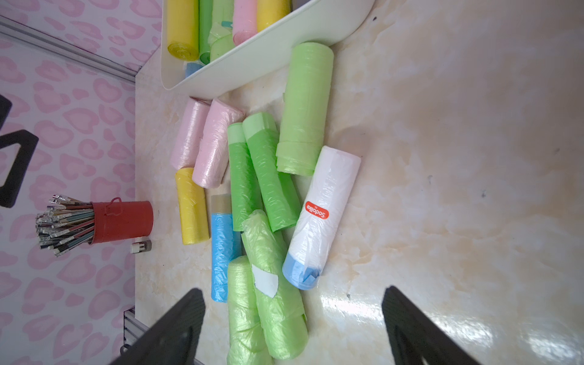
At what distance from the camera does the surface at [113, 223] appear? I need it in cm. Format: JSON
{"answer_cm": 47.8}
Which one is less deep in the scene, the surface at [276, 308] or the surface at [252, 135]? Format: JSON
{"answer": "surface at [276, 308]"}
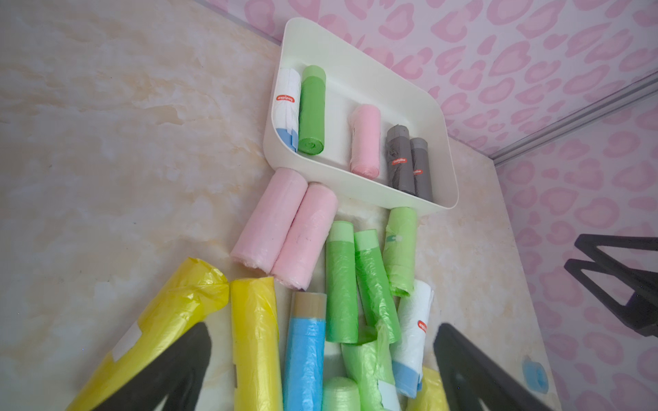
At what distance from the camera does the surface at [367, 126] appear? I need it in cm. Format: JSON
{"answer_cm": 41.2}
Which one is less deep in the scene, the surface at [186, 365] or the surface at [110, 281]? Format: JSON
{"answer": "surface at [186, 365]"}
